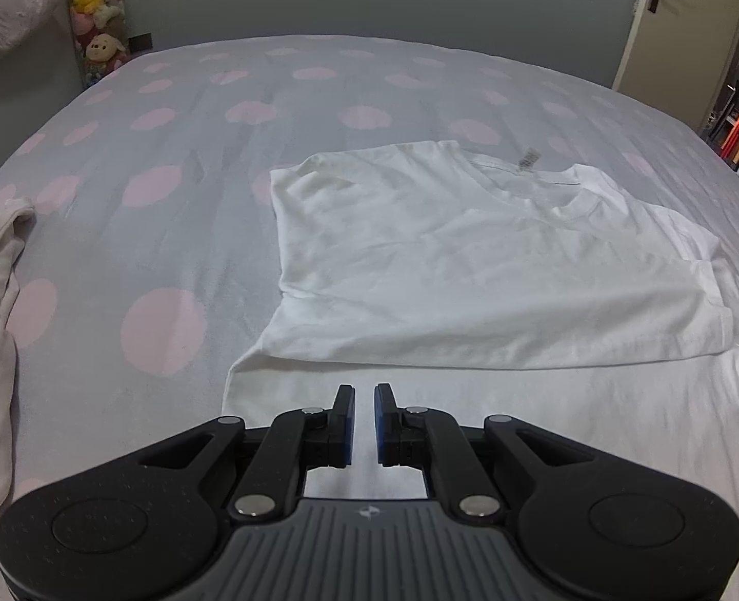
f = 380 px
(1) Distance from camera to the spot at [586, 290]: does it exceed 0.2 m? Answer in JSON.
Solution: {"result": true}
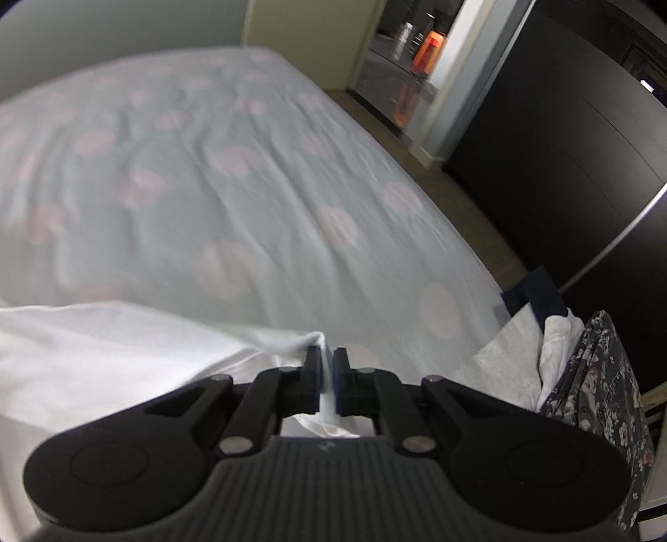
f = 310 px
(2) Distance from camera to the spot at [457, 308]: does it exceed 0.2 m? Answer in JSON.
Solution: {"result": true}
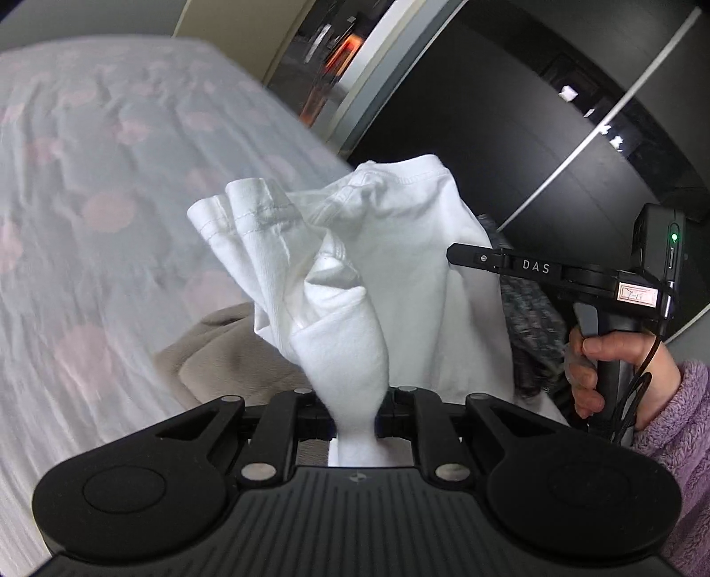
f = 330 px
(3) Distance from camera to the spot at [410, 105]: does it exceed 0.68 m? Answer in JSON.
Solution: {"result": true}
